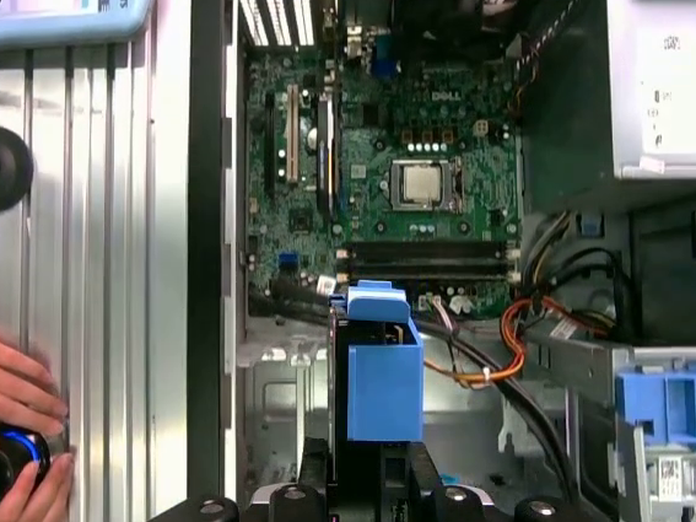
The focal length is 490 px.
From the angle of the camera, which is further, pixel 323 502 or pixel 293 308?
pixel 293 308

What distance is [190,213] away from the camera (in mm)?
278

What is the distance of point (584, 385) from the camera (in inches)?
12.64

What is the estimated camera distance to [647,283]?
42.6 centimetres

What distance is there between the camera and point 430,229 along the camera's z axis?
0.429 metres

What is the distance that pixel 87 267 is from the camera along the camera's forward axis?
449mm

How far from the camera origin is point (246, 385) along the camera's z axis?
1.434ft

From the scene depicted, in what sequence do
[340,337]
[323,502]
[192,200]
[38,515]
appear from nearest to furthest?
[323,502]
[340,337]
[192,200]
[38,515]

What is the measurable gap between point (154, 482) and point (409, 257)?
1.021 ft

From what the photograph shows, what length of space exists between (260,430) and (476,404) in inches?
7.80

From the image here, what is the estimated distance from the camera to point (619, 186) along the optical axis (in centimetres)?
32.4

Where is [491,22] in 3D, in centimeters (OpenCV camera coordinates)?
(10.1, -16.8, 34.4)

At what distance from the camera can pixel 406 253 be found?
0.429 metres

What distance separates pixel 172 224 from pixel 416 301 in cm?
23.7

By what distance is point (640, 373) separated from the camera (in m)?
0.286

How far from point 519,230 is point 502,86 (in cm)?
13.2

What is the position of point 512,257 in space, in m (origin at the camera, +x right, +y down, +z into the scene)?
(0.142, -0.003, 0.421)

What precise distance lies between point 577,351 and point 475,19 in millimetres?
239

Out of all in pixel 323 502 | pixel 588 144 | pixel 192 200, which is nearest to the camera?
pixel 323 502

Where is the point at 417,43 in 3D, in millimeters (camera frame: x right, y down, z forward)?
(53, -166, 372)

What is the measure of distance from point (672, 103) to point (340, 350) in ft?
0.960

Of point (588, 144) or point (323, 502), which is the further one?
point (588, 144)

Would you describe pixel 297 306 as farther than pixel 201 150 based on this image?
Yes
